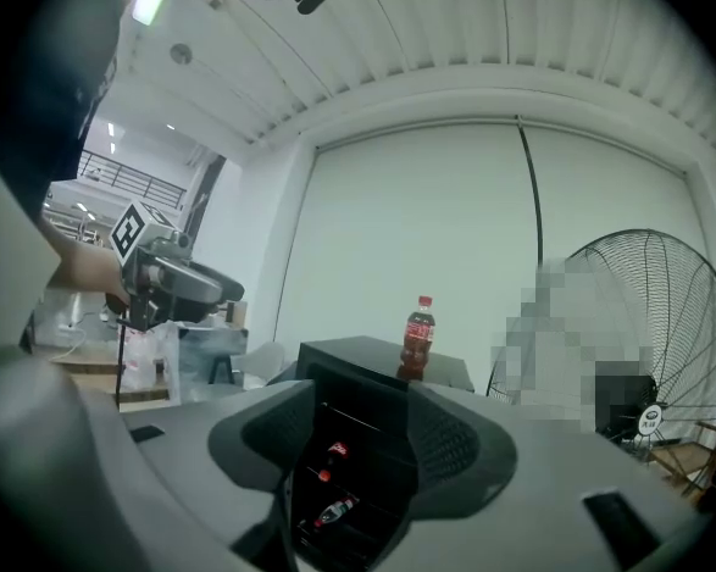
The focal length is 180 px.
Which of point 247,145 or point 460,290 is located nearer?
point 460,290

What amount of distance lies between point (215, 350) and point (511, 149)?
2.340 m

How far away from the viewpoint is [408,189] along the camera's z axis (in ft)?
3.585

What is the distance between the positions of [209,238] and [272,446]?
120.36 inches

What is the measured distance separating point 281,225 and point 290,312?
728 mm

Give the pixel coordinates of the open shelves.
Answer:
(334, 466)

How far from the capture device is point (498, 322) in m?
0.762

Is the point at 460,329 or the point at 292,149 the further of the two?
the point at 292,149

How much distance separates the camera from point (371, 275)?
1125mm

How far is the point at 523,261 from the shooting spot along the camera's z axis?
0.735 m

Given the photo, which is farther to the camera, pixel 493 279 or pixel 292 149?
pixel 292 149

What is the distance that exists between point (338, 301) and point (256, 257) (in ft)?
2.597

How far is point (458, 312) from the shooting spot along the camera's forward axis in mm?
863

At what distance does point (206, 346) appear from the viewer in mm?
986

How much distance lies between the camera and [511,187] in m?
0.791

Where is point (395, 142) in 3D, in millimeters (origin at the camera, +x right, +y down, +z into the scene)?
(286, -1110, 1201)

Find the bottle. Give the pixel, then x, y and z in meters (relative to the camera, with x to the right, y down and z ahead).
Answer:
[417,338], at (0.121, 0.106, 0.355)

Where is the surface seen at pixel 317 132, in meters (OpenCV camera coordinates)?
(-0.377, -1.428, 1.414)

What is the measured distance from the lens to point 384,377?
30.9cm
